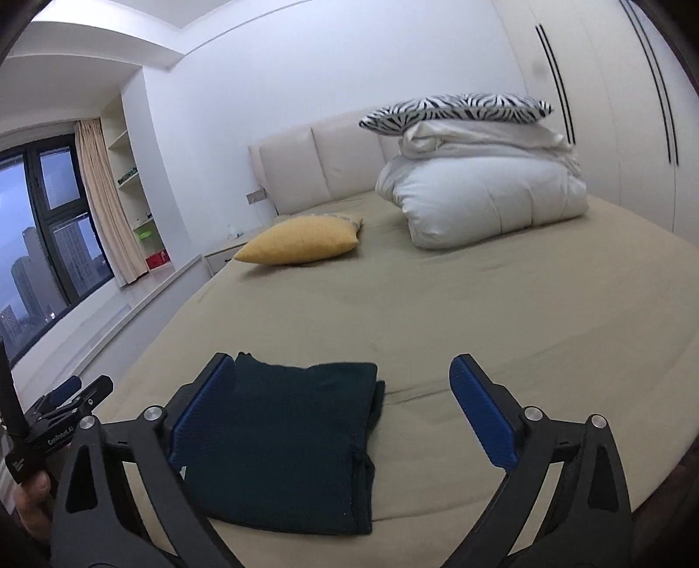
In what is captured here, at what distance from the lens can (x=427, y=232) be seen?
0.626m

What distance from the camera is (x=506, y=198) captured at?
541mm

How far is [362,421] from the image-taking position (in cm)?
27.0

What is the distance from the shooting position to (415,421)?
0.286m

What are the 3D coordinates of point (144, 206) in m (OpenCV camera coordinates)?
(-2.079, -0.879, 2.173)

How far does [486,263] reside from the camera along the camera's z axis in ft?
1.760

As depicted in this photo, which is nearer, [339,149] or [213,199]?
[339,149]

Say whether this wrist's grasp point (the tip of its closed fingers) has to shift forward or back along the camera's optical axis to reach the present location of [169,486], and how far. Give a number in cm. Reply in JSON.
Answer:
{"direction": "back", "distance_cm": 8.9}

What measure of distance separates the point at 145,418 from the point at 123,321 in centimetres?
160.8

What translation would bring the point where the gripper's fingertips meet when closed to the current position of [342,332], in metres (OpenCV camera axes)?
(-0.001, 0.041, 0.364)

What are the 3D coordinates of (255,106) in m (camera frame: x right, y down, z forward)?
(-0.709, -1.496, 1.740)

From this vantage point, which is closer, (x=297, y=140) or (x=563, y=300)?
(x=563, y=300)

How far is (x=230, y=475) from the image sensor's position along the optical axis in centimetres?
24.8

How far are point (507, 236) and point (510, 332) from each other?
38.3cm

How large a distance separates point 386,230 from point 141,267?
2.496 meters

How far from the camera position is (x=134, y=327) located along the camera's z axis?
46.84 inches

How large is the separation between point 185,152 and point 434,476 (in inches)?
107.04

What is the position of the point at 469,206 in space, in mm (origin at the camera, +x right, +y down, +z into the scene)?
(303, -197, 568)

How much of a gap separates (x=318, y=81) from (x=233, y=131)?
83.2 centimetres

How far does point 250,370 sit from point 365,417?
8.97 inches

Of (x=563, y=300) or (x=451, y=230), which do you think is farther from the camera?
(x=451, y=230)

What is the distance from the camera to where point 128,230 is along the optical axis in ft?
6.647

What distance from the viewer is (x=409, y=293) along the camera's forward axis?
1.761 feet

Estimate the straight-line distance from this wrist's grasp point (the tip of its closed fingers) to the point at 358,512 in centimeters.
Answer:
18.7

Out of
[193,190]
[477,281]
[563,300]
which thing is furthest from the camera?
[193,190]

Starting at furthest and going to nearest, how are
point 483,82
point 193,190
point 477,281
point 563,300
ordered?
point 193,190 > point 483,82 > point 477,281 > point 563,300

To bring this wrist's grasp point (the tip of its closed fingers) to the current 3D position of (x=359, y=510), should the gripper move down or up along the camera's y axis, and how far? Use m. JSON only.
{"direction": "down", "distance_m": 0.175}
